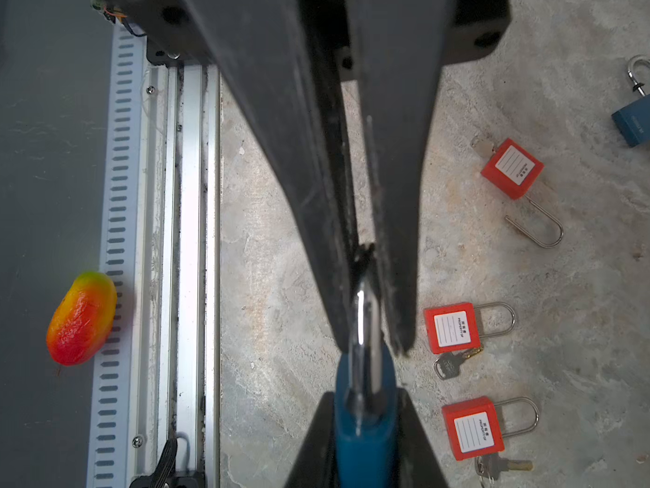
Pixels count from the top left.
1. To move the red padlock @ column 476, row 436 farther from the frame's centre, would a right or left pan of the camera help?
Left
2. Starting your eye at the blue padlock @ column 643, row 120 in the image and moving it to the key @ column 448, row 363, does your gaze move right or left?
Left
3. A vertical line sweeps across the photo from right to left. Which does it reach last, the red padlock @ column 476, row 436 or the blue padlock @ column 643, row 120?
The red padlock
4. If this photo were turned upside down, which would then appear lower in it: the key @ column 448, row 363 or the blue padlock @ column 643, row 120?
The blue padlock
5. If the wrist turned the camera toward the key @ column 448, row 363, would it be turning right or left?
Right
